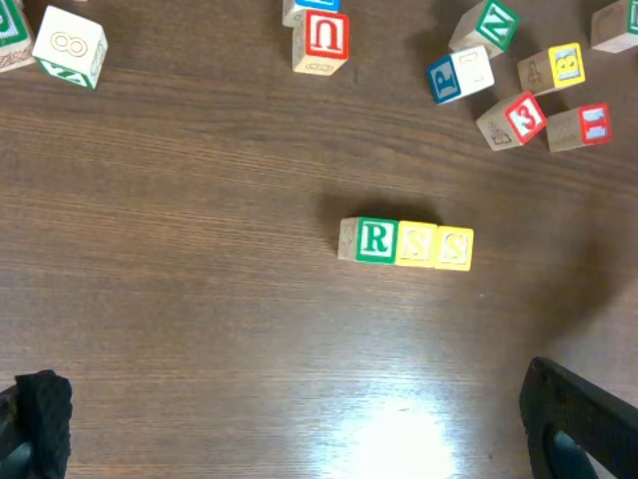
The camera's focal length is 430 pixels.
Operator: What's the approach-axis offset to the yellow-faced cube at (416, 238) from the fingertips in cm? Round it. Just the number.
Robot: 20
Operator: For alignment with the yellow-faced cube at (416, 238), would you move the gripper left or right?
Robot: right
